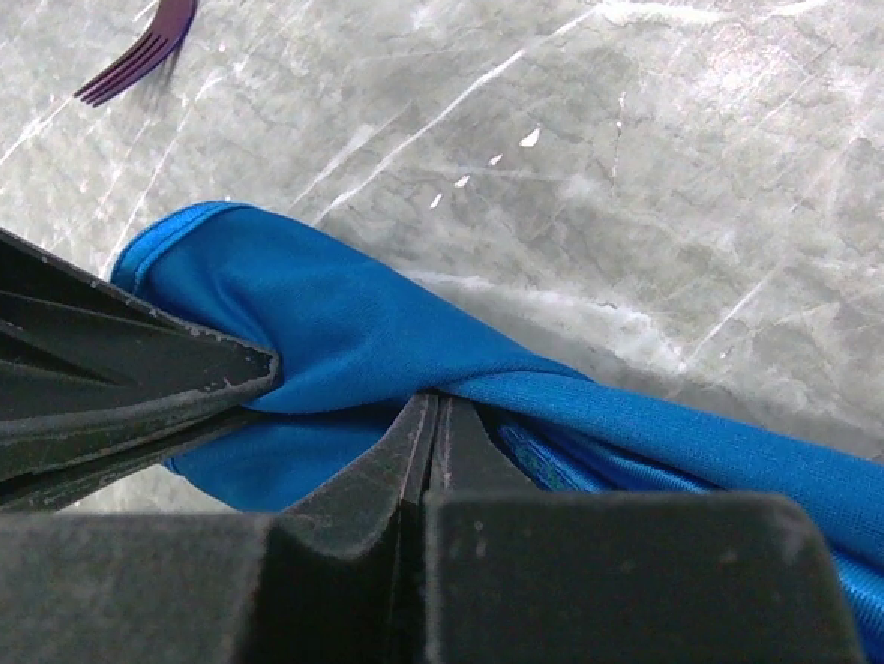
### Robot, is the cloth at <332, 319> under 0.01 meters from your finger tips?
Nope.

### Robot, is the dark purple fork at <144, 50> under 0.14 meters from your finger tips?
Nope.

